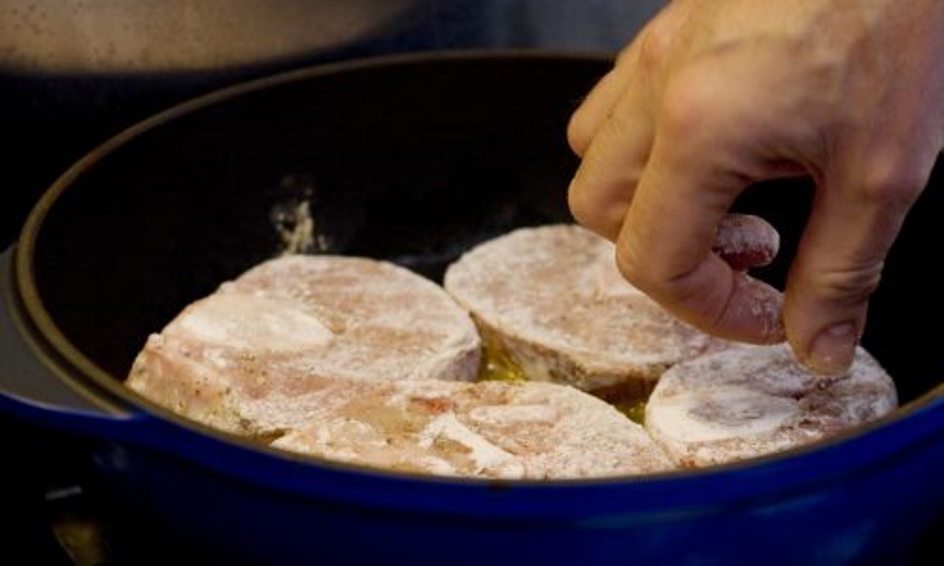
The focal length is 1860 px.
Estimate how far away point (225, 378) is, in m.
0.533
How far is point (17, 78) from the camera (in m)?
0.581
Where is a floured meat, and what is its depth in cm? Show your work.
Location: (480, 431)
Endpoints: (280, 438), (669, 461)
Span in pixels = √((669 - 280)² + (461 - 438)²) = 390 px
True span ≈ 10.5 cm
Depth = focal length × true span / span in pixels = 1860 × 10.5 / 390 = 50.1 cm
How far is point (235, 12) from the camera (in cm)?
61.1
